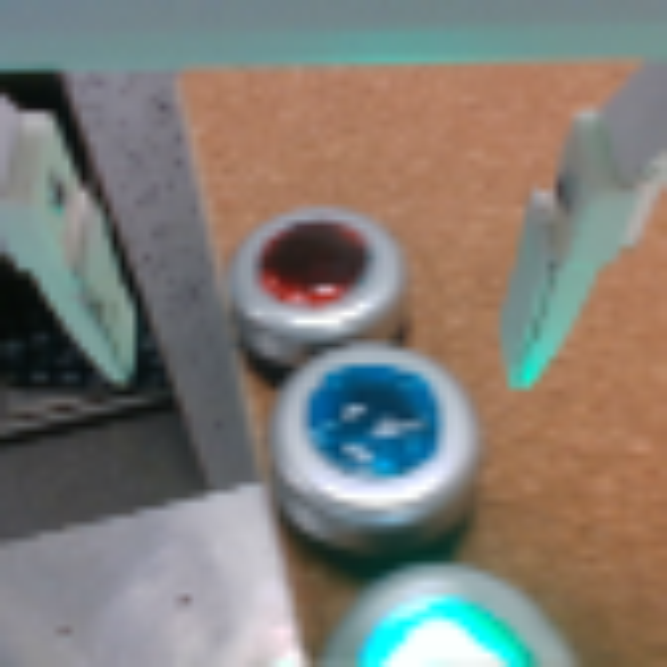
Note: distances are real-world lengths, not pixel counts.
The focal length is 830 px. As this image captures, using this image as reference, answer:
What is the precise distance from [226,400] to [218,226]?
3.626 ft

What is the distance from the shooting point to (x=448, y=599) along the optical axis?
221 mm

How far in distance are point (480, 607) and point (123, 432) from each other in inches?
66.03

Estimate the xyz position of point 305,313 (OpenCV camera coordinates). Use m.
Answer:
(-0.013, -0.007, 0.294)

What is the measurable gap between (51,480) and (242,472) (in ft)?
1.418

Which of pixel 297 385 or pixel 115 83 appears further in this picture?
pixel 115 83

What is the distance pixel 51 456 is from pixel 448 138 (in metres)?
1.566

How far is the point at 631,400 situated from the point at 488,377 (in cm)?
5.2

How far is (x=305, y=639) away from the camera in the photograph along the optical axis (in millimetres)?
255

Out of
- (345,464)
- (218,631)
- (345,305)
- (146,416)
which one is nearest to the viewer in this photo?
(345,464)

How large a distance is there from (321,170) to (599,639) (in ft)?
0.804

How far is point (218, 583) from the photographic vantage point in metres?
0.717

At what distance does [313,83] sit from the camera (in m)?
0.453

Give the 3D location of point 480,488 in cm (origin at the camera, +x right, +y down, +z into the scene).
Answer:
(4.7, 5.3, 28.6)

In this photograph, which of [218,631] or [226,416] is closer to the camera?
[218,631]

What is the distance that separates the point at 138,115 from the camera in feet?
3.503

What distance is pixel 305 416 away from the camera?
258mm

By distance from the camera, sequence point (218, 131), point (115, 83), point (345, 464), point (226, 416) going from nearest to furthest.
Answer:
point (345, 464) → point (218, 131) → point (115, 83) → point (226, 416)

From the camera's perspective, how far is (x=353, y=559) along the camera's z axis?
0.269 m

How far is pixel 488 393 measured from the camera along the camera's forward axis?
311 mm

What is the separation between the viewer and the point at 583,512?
27.8 cm

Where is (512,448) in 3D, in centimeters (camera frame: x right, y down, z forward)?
(6.0, 4.0, 29.5)

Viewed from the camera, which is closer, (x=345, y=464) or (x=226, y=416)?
(x=345, y=464)
